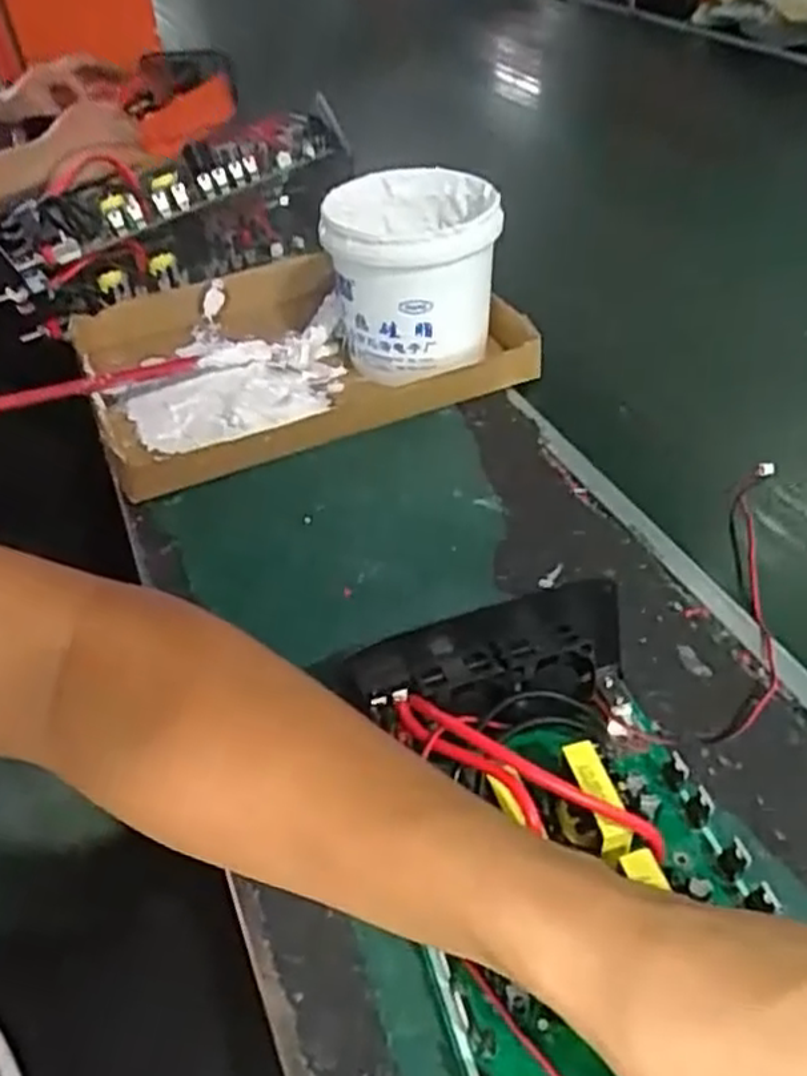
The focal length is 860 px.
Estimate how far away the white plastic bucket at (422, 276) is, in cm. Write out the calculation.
Endpoints: (412, 167), (410, 382)
Physical size ≈ 16.0 cm
Apparent size = √((412 - 410)² + (382 - 167)²) = 215 px
Depth = focal length × physical size / apparent size = 860 × 16.0 / 215 = 64.0 cm
